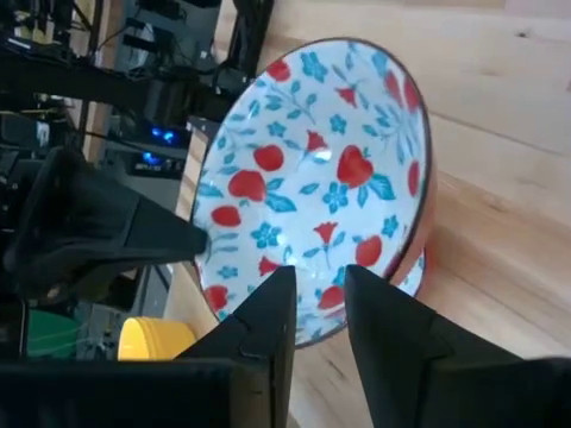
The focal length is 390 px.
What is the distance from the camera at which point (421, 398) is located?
60 millimetres

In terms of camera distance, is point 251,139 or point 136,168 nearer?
point 251,139

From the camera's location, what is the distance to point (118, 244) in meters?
0.175

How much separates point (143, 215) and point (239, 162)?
2.07 inches

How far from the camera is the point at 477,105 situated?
0.327 m

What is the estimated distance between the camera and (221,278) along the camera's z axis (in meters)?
0.178

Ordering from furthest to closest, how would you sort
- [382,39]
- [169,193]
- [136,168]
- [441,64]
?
[169,193] → [136,168] → [382,39] → [441,64]

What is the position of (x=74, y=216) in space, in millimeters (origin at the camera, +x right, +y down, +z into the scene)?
(-99, 1, 180)

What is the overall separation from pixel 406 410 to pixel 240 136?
0.489 feet

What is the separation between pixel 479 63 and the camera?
0.327m

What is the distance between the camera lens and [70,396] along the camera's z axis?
0.036 m

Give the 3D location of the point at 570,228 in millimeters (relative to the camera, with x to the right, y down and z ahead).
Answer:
(202, 11, 269)

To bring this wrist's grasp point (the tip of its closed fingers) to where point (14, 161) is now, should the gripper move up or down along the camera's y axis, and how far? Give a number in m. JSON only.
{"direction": "up", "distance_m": 0.044}

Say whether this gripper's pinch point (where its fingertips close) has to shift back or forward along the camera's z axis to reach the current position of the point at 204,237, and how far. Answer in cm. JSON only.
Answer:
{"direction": "forward", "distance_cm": 7.4}

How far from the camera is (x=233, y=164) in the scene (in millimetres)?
192

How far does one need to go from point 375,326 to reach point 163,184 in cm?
346.0

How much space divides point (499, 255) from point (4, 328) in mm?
334

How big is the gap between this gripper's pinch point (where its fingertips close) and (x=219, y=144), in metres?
0.108

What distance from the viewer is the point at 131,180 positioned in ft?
13.059

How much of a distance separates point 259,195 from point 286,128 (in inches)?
1.36

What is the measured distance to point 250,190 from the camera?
19.1cm

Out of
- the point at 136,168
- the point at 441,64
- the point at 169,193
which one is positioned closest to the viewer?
the point at 441,64

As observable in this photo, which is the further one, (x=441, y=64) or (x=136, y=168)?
(x=136, y=168)

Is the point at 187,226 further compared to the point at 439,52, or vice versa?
the point at 439,52

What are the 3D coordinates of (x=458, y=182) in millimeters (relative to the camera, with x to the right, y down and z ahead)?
(153, -28, 338)

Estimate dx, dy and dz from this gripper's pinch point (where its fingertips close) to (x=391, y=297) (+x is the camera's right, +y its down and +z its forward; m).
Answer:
(0.012, -0.002, -0.026)

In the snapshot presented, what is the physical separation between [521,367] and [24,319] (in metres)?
0.225
